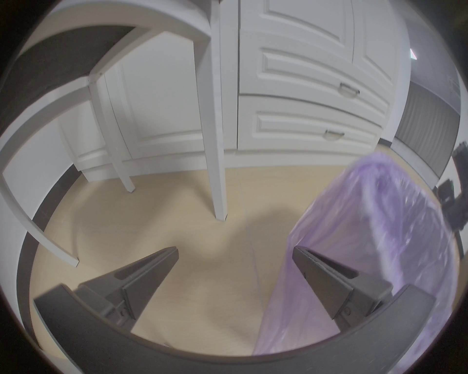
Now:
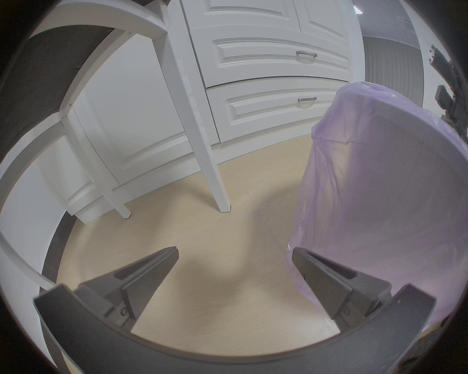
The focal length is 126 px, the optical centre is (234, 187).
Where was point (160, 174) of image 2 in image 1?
[172, 161]
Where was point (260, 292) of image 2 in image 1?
[225, 301]
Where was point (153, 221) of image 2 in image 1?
[152, 205]
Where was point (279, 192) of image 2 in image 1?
[274, 218]
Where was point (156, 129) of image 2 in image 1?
[180, 119]
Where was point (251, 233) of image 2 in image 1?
[235, 248]
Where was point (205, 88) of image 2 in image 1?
[238, 94]
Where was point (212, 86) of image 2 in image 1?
[246, 94]
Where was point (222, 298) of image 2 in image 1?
[192, 295]
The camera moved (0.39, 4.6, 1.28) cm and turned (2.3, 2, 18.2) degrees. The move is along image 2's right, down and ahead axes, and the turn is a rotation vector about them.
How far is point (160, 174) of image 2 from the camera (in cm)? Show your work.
In image 1: (172, 161)
Lens distortion: too large to triangulate
Depth ≈ 42.3 cm
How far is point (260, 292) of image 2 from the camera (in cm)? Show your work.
In image 1: (225, 301)
Lens distortion: too large to triangulate
Depth ≈ 16.8 cm
